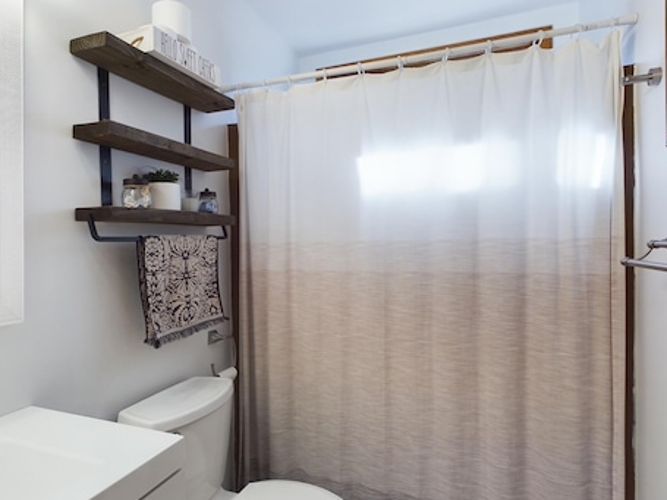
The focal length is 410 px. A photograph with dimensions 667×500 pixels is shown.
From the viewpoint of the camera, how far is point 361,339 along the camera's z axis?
5.56 feet

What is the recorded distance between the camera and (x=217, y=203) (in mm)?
1793

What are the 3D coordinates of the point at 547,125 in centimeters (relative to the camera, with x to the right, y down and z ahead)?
(74, -43, 149)

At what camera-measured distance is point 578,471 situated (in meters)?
1.45

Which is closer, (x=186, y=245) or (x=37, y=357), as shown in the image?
(x=37, y=357)

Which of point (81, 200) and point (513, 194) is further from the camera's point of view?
point (513, 194)

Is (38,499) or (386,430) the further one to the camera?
(386,430)

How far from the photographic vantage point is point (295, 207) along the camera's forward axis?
1784mm

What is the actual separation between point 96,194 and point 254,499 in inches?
44.7

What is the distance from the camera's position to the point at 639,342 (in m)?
1.38

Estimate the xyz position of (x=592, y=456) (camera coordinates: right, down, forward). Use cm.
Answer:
(88, 71, 145)

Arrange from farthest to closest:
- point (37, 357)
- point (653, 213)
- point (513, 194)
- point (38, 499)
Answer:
point (513, 194) > point (653, 213) > point (37, 357) > point (38, 499)

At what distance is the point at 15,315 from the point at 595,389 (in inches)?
70.3

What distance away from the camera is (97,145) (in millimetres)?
1241

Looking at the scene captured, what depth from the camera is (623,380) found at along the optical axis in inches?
55.2

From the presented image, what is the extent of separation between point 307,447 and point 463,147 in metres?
1.41

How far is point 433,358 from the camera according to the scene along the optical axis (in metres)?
1.60

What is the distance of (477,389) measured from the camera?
157 centimetres

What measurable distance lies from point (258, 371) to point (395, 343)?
65cm

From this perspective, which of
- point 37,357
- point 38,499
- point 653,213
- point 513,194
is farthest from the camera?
point 513,194

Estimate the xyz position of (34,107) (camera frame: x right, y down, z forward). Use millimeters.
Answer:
(-811, -384, 1067)

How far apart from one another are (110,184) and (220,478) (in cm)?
111

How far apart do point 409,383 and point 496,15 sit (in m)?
1.88
